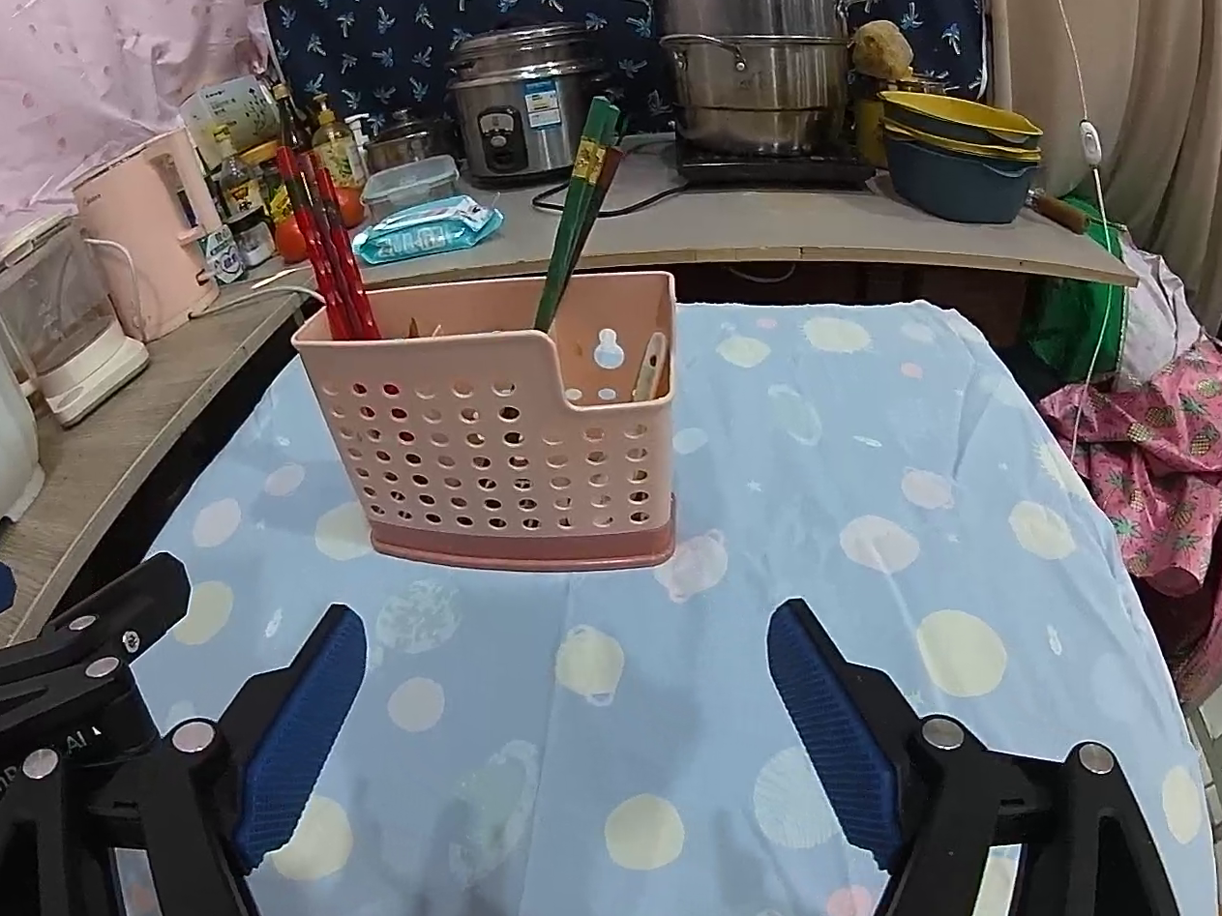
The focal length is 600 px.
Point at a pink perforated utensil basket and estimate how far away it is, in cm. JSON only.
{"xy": [491, 440], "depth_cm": 28.6}
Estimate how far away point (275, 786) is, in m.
0.068
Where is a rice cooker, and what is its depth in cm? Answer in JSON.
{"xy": [522, 87], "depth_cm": 77.4}
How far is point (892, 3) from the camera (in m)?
0.727
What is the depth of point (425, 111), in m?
1.109
